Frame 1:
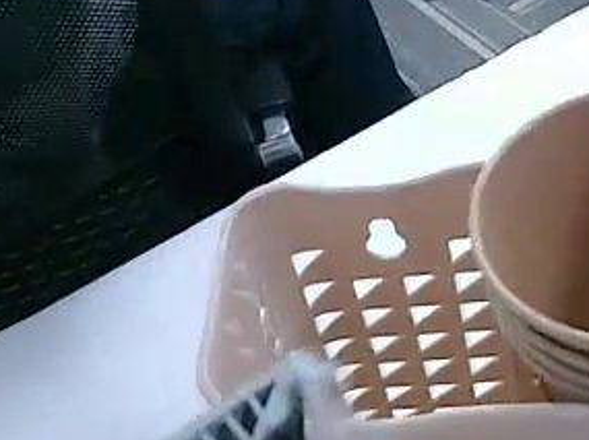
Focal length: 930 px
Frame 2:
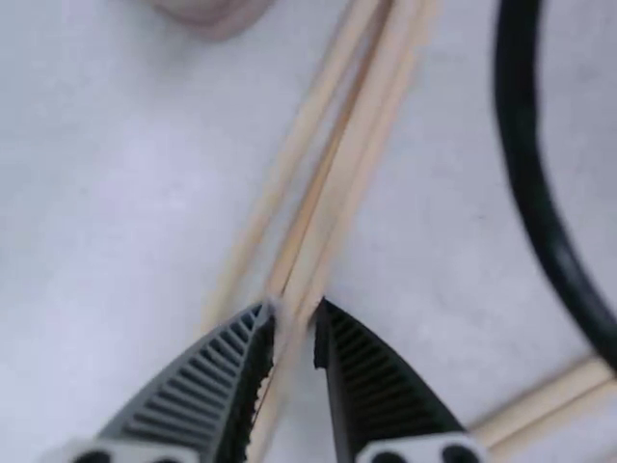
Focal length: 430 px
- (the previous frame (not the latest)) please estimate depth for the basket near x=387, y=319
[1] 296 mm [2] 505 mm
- [1]
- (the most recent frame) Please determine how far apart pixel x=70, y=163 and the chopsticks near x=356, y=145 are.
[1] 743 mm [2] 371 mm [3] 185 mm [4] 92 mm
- [4]
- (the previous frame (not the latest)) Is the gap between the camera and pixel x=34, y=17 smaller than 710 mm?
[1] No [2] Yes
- [2]
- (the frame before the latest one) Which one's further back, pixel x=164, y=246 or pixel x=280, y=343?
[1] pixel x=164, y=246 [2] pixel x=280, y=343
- [1]
